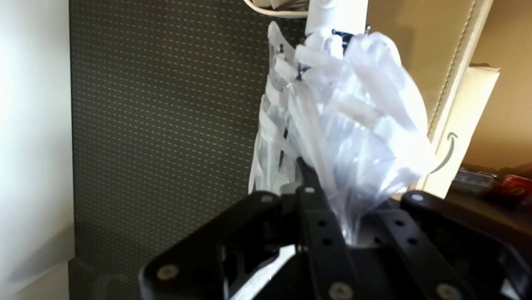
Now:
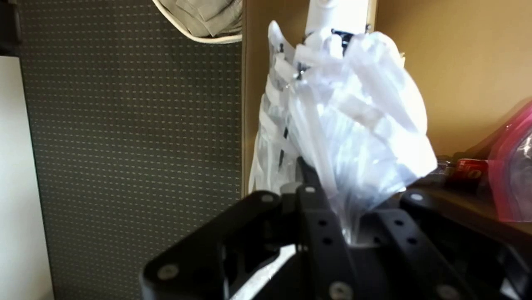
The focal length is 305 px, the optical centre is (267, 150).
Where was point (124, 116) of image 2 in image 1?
[163, 72]
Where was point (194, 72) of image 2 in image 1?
[239, 39]
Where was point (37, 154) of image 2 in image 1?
[75, 95]
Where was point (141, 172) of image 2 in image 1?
[171, 129]
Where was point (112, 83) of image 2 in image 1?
[156, 38]
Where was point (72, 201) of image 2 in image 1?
[102, 145]
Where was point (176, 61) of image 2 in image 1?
[223, 25]
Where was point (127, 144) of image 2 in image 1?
[162, 100]
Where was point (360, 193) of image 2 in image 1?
moved
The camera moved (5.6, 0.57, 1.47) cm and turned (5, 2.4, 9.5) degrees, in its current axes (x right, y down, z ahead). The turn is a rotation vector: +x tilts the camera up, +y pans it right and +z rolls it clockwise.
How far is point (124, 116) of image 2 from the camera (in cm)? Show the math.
In image 1: (163, 72)
Lens distortion: small
Without the rotation = (163, 72) rotated by (-5, -2.4, -9.5) degrees = (141, 118)
Disparity in x = 141 − 124 = 17 px
Pixels from centre = 141 − 267 = -126 px
Depth = (focal length × move right − pixels from centre × move ahead) / disparity = (305 × 5.6 − (-126) × 1.47) / 17 = (1708 − (-185.22)) / 17 = 1893.22 / 17 = 111.4 cm
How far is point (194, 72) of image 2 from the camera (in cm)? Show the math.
In image 1: (239, 39)
Lens distortion: small
Without the rotation = (239, 39) rotated by (-5, -2.4, -9.5) degrees = (212, 75)
Disparity in x = 212 − 194 = 18 px
Pixels from centre = 212 − 267 = -55 px
Depth = (focal length × move right − pixels from centre × move ahead) / disparity = (305 × 5.6 − (-55) × 1.47) / 18 = (1708 − (-80.85)) / 18 = 1788.85 / 18 = 99.4 cm
